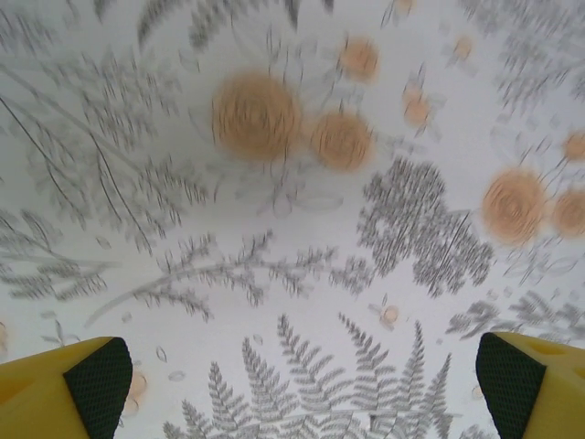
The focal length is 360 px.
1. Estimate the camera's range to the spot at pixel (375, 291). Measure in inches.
Approximately 7.0in
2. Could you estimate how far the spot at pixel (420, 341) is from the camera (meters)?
Approximately 0.186m
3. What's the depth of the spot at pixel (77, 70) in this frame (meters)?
Approximately 0.142m
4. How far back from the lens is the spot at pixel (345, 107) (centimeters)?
Approximately 16.9cm
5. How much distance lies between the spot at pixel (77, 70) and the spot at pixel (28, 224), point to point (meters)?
Approximately 0.065m
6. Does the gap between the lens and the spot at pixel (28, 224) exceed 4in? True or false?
True
